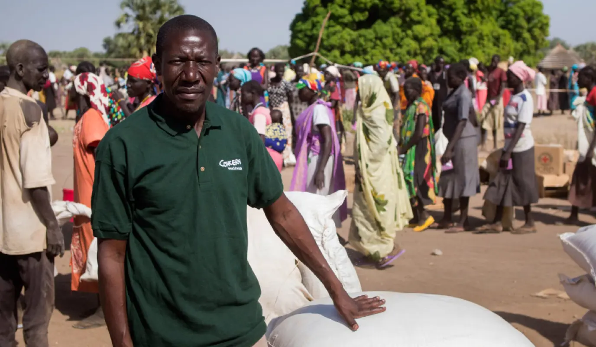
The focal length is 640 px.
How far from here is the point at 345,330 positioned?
7.92 ft

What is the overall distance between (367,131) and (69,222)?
3.95m

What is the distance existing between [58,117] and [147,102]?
19.7 m

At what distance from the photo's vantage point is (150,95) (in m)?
4.82

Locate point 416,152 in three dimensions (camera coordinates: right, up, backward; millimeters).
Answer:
(1402, 250, -7586)

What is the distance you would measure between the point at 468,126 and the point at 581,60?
29.0 meters

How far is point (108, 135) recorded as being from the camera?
6.05 ft

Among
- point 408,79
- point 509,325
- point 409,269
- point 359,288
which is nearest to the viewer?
point 509,325

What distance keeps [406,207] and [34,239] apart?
4296mm

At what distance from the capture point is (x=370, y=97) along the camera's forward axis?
6.06m

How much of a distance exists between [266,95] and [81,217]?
6269mm

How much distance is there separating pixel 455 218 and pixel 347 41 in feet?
60.0

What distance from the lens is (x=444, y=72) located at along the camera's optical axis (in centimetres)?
1269

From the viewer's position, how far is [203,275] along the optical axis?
1.89 m

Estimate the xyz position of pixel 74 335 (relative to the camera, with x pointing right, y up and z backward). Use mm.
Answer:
(-1608, -1166, -4590)

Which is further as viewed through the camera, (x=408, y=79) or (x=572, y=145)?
(x=572, y=145)

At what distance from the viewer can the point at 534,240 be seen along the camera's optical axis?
7.22 m

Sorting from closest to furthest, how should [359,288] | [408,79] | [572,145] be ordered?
1. [359,288]
2. [408,79]
3. [572,145]

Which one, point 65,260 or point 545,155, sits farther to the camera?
point 545,155

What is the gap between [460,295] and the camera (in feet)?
17.7

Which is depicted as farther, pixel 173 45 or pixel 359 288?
pixel 359 288

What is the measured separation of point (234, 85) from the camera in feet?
32.0

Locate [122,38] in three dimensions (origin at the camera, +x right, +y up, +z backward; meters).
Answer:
(-9.54, 7.30, -34.69)
